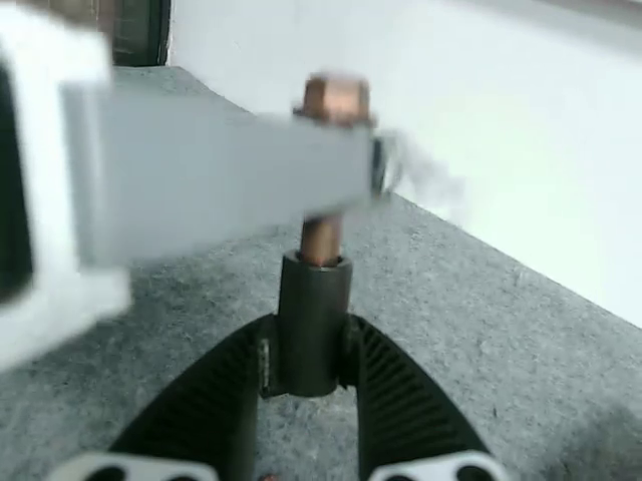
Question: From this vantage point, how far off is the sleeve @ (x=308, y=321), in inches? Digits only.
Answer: 4.6

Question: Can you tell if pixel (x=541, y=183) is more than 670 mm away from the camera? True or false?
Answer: False

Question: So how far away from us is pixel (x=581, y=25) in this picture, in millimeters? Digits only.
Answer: 377

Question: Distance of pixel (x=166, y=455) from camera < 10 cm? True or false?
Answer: True

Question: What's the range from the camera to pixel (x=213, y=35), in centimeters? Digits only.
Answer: 62.0

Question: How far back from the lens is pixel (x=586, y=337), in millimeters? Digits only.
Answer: 376

